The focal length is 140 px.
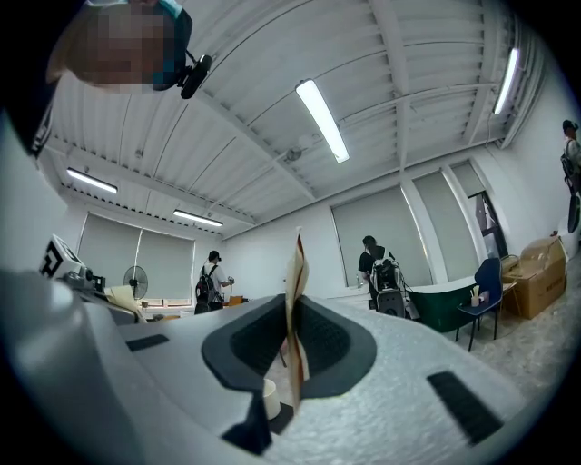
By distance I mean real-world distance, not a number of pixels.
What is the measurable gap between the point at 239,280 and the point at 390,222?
4.315m

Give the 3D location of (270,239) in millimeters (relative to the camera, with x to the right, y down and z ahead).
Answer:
(-605, 287, 3729)

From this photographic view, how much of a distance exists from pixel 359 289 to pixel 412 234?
55.59 inches

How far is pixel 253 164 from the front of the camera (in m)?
2.105

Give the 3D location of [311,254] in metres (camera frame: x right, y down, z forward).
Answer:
(0.439, 0.573, 2.977)

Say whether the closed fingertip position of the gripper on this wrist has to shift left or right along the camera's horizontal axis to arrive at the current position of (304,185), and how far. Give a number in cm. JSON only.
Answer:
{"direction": "right", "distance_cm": 25.3}

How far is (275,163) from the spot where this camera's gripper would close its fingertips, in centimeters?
205.0

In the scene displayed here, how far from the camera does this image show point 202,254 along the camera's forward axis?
4243 millimetres

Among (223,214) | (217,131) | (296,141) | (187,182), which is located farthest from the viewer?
(223,214)

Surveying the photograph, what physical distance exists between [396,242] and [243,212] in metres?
3.630

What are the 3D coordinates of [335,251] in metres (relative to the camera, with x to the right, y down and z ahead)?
(0.896, 0.459, 2.728)

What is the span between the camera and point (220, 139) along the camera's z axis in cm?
155.2

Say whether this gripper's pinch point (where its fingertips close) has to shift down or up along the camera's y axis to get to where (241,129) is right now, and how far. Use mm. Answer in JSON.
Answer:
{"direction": "up", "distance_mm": 1228}

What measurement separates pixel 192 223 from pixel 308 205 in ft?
12.042

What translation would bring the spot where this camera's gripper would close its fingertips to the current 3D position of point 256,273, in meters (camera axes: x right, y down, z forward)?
(-0.991, 1.210, 3.563)

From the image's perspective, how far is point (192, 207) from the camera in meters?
3.006

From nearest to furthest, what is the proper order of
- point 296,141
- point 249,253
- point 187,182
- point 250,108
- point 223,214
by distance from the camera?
point 250,108, point 296,141, point 187,182, point 223,214, point 249,253

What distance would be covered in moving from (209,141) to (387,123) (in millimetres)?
2565

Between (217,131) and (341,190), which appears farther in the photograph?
(341,190)

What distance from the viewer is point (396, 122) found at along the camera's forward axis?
142.0cm

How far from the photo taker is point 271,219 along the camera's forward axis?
3.639 metres

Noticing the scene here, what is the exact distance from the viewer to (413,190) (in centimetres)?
205.9

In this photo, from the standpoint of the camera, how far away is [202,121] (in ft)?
4.084

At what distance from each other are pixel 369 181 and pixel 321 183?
1.067 metres

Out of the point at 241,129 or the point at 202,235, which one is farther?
the point at 202,235

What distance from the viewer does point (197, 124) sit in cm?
126.8

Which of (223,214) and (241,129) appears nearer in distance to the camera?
(241,129)
